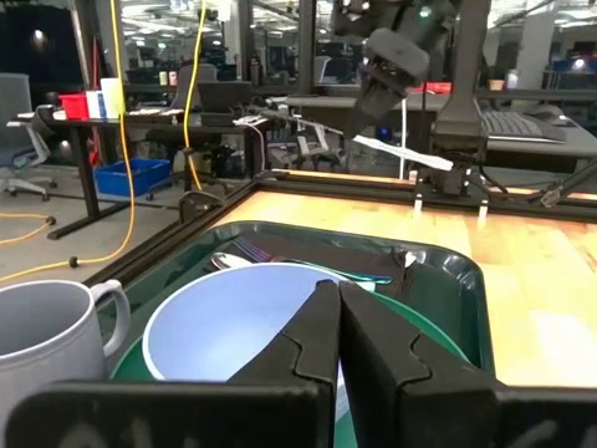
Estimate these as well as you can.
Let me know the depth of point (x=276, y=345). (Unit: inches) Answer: Approx. 2.7 inches.
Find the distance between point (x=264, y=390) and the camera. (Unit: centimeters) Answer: Approx. 3.5 centimeters.
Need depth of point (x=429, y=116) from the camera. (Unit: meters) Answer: Approx. 0.992 meters.
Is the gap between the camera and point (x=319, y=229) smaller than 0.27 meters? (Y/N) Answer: N.
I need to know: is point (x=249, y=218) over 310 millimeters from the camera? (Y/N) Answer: Y.
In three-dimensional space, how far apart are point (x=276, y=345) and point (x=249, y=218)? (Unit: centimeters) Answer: Approx. 59.9 centimeters.
